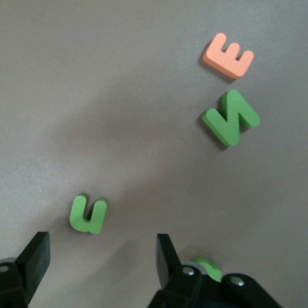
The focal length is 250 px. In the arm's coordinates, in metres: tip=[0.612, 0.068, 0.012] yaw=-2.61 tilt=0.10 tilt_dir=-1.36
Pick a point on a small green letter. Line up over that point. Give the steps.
Small green letter: pixel (77, 217)
Going straight down, the gripper lands at: (103, 241)
Error right in the image ≈ -0.018 m
Error up in the image ≈ 0.019 m
Image right, in the arm's axes = (cos(yaw), sin(yaw)) = (cos(-2.61), sin(-2.61)) = (-0.862, -0.507)
Image up, in the arm's axes = (-sin(yaw), cos(yaw)) = (0.507, -0.862)
Move = error right · image right + error up · image up = -0.018 · (-0.862, -0.507) + 0.019 · (0.507, -0.862) = (0.025, -0.007) m
Target = tip + move = (0.612, 0.068) + (0.025, -0.007) = (0.637, 0.061) m
Distance to move = √(0.025² + (-0.007)²) = 0.026 m
Lined up to begin with (within 0.02 m)? 0.026 ≥ 0.02, so no
